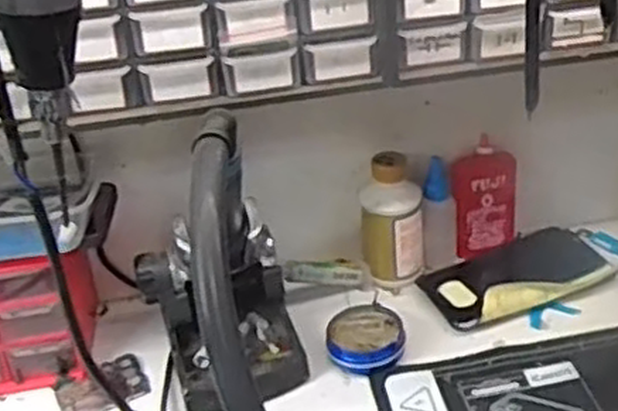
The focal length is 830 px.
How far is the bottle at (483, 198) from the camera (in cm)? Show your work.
Edges: (482, 137), (490, 251)
Real size ~ 10.4 cm
Size in pixels = sqrt((490 - 482)**2 + (251 - 137)**2) = 114 px
Distance from the camera = focal length * real size / size in pixels = 830 * 10.4 / 114 = 75.7 cm
